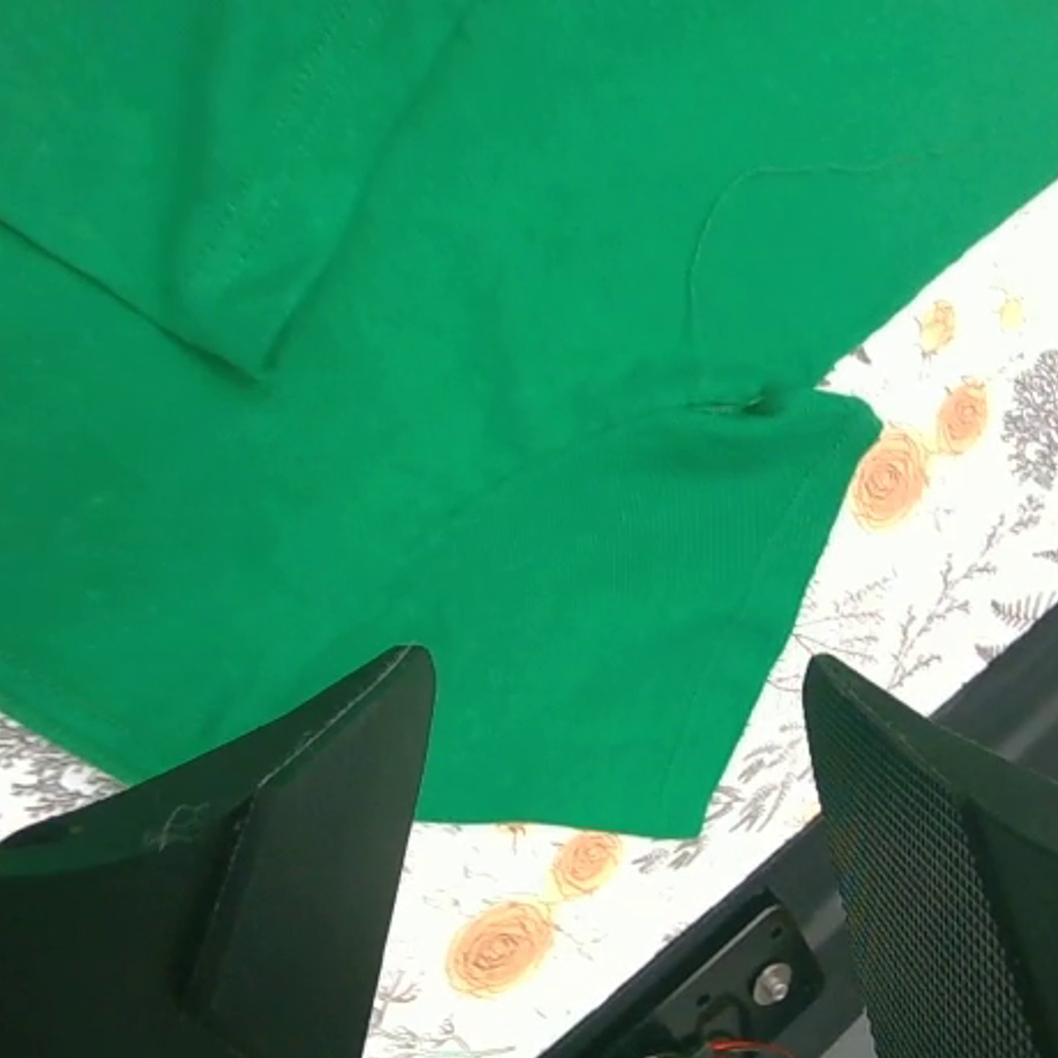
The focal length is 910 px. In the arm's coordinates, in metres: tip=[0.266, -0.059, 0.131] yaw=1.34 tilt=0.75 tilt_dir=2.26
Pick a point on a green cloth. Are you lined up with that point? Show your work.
Green cloth: pixel (346, 328)
Spot straight below the gripper: (404, 517)
Gap right in the picture ≈ -0.012 m
Gap up in the picture ≈ 0.051 m
Picture right, in the arm's axes = (cos(yaw), sin(yaw)) = (cos(1.34), sin(1.34)) = (0.229, 0.973)
Picture up, in the arm's axes = (-sin(yaw), cos(yaw)) = (-0.973, 0.229)
Move = gap right × picture right + gap up × picture up = -0.012 × (0.229, 0.973) + 0.051 × (-0.973, 0.229) = (-0.052, 0.000) m
New position = tip + move = (0.266, -0.059) + (-0.052, 0.000) = (0.214, -0.059) m
Distance to move = √((-0.052)² + 0.000²) = 0.052 m
Lined up (within 0.02 m)? 0.052 ≥ 0.02, so no
